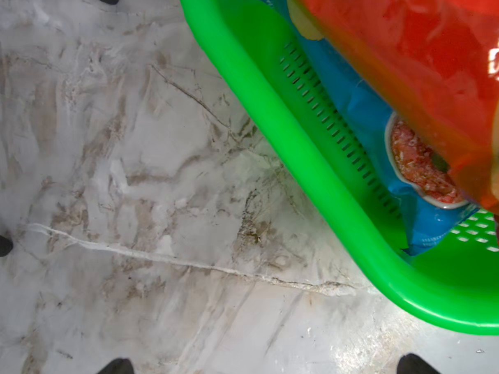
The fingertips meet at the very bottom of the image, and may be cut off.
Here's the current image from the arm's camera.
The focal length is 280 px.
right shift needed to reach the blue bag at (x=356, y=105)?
Yes.
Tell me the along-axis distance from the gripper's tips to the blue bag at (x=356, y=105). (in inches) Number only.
4.4
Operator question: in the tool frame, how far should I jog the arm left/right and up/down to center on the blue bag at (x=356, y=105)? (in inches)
right: 2.2; up: 2.6
